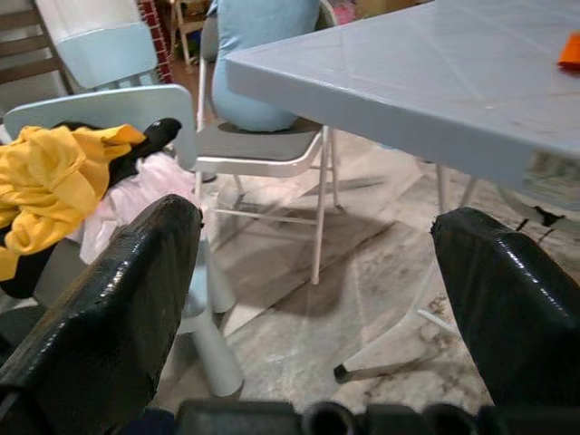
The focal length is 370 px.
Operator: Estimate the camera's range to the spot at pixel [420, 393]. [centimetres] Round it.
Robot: 84 centimetres.
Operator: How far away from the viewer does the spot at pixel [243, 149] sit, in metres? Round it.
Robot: 0.98 metres.
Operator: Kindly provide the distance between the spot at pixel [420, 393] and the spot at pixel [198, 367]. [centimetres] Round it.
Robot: 54 centimetres.
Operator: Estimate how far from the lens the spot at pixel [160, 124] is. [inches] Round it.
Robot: 25 inches.
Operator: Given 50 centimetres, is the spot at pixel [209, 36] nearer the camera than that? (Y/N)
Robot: N.
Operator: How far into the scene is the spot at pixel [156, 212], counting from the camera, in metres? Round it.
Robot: 0.08 metres.
